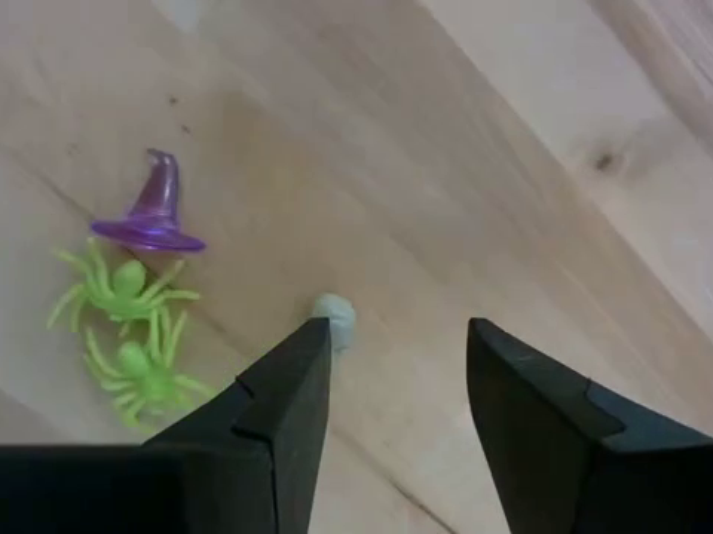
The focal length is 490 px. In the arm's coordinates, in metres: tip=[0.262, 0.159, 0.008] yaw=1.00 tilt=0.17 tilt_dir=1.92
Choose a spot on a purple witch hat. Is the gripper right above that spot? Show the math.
Purple witch hat: pixel (153, 208)
Spot straight below the gripper: (397, 321)
Error right in the image ≈ -0.058 m
Error up in the image ≈ 0.031 m
Image right, in the arm's axes = (cos(yaw), sin(yaw)) = (cos(1.00), sin(1.00)) = (0.540, 0.841)
Image up, in the arm's axes = (-sin(yaw), cos(yaw)) = (-0.841, 0.540)
Move = error right × image right + error up × image up = -0.058 × (0.540, 0.841) + 0.031 × (-0.841, 0.540) = (-0.057, -0.032) m
Goal = tip + move = (0.262, 0.159) + (-0.057, -0.032) = (0.205, 0.127) m
Distance to move = √((-0.057)² + (-0.032)²) = 0.065 m
Lined up (within 0.02 m)? 0.065 ≥ 0.02, so no
